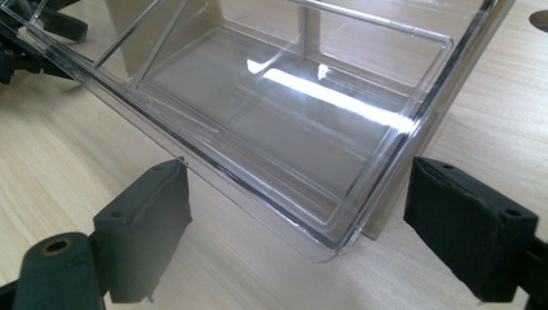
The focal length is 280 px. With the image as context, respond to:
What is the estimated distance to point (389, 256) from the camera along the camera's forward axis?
6.38 inches

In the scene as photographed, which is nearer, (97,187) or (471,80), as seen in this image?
(97,187)

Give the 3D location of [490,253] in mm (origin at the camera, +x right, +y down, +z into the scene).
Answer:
(52, 24, 67)

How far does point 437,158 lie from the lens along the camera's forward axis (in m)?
0.20

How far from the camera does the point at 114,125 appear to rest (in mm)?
251

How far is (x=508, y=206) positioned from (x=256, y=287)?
0.13 m

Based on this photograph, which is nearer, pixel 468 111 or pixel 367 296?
pixel 367 296

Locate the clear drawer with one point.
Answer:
(291, 109)

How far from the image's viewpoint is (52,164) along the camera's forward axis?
23.1 centimetres

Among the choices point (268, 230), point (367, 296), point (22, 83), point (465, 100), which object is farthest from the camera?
point (22, 83)

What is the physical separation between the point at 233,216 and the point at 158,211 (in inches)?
4.49

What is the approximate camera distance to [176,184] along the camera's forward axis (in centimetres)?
8.6

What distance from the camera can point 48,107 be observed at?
0.28 meters

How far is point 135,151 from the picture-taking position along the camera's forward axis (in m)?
0.23

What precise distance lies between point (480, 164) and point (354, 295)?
0.414ft

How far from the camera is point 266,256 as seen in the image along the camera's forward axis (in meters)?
0.17

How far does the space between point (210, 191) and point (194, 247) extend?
4.0cm

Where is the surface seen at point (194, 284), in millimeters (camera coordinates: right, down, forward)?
(-46, 76, 163)
